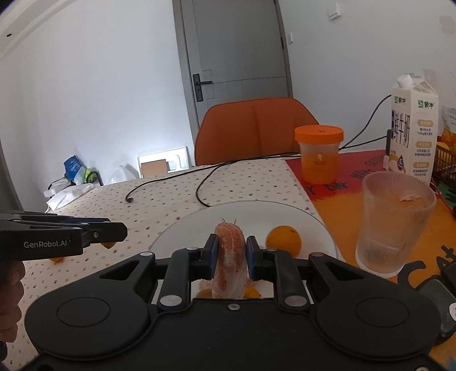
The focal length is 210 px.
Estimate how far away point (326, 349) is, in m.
0.036
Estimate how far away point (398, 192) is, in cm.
19.9
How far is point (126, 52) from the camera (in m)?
1.386
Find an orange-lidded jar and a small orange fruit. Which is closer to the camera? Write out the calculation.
Orange-lidded jar: pixel (319, 155), depth ≈ 38.4 cm
Small orange fruit: pixel (283, 240), depth ≈ 21.8 cm
Comparison: 21.8 < 38.4
Answer: small orange fruit
